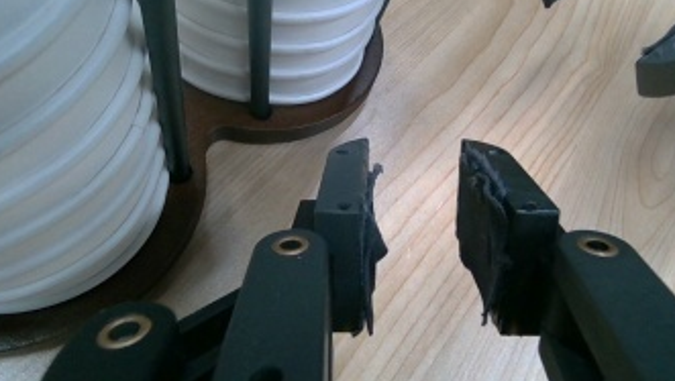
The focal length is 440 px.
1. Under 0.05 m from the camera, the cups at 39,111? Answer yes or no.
no
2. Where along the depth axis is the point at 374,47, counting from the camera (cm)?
20 cm
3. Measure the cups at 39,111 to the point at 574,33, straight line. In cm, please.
27 cm
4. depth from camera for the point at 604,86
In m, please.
0.24 m
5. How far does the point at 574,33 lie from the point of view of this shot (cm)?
25 cm
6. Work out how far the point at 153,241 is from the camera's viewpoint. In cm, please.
14 cm
